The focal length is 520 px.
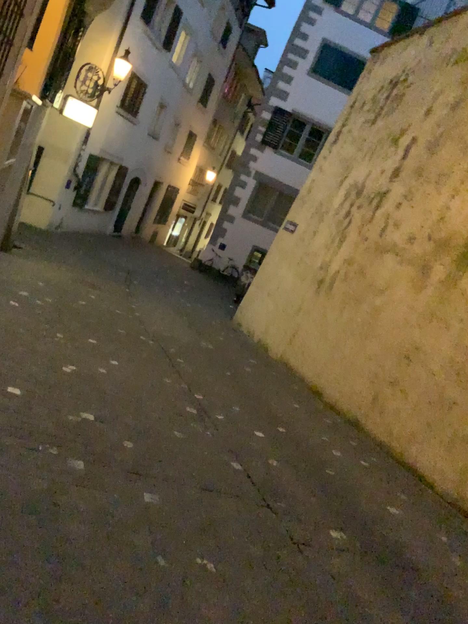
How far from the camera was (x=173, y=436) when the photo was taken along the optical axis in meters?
3.96

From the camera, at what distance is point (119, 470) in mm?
2988

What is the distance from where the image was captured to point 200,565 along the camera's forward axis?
240 cm

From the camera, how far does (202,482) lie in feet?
11.0

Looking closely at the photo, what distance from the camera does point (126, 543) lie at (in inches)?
91.0

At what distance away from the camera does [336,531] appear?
11.2 feet

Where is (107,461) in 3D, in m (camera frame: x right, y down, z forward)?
(-0.74, 0.91, 3.04)

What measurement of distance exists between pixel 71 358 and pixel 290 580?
2.84 metres

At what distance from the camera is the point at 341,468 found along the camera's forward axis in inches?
190

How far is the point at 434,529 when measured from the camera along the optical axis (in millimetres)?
4168

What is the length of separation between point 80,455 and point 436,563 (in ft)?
8.08

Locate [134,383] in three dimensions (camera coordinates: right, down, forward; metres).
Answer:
(-0.94, 0.73, 4.89)

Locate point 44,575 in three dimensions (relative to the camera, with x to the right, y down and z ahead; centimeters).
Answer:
(-69, 98, 189)

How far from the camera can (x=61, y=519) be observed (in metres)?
2.26
